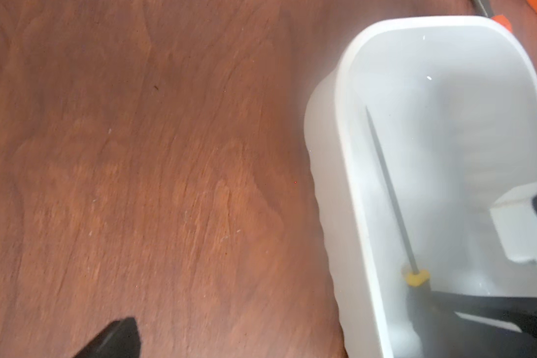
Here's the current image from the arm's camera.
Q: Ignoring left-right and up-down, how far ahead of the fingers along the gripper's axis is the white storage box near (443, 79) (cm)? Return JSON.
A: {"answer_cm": 20.3}
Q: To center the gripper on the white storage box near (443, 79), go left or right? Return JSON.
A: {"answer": "right"}
